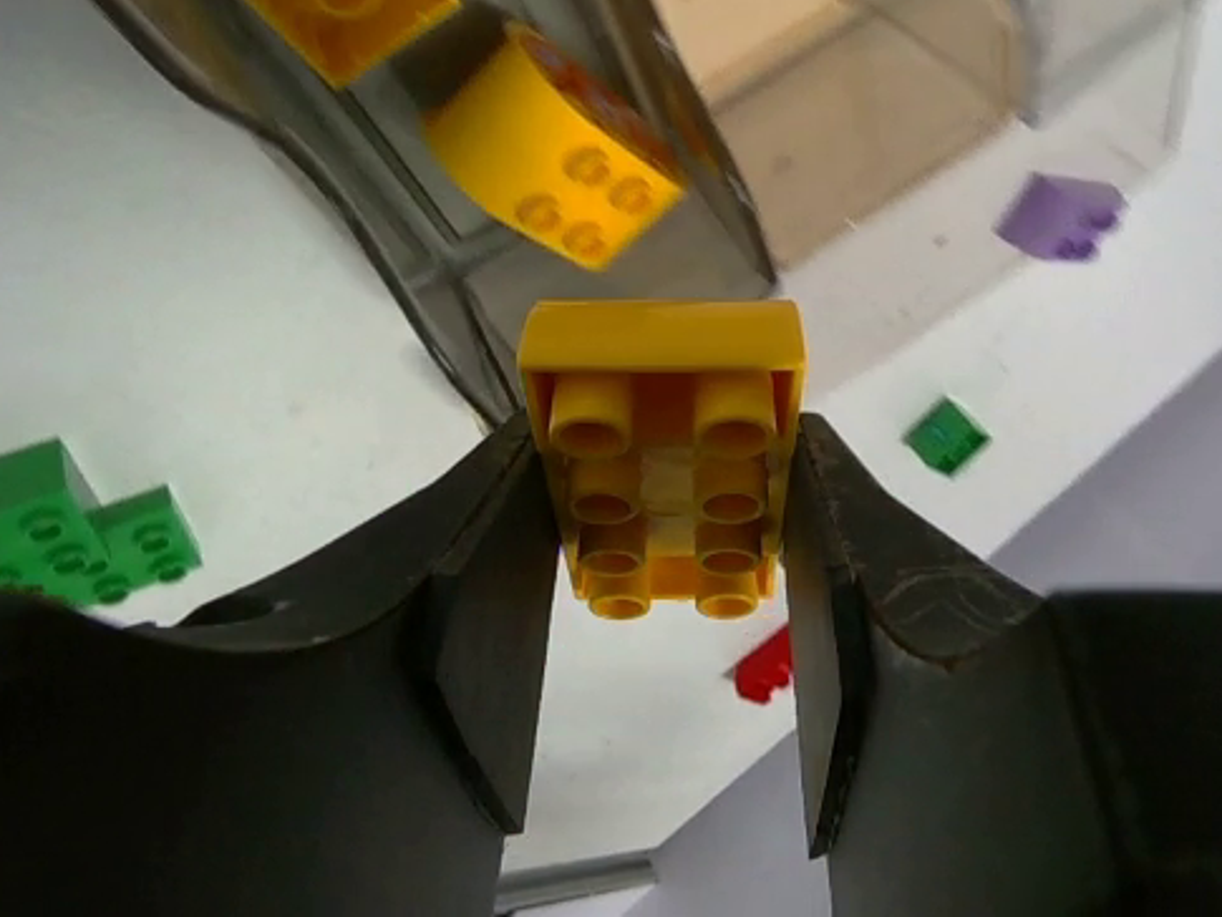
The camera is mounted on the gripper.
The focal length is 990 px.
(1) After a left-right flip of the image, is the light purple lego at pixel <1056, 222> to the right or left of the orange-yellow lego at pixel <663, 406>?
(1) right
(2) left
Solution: (2)
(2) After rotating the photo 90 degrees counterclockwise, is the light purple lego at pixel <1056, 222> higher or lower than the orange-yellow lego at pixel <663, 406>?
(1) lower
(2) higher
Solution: (2)
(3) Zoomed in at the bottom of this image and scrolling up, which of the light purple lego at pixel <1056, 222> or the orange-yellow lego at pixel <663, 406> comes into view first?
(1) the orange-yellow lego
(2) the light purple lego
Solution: (1)
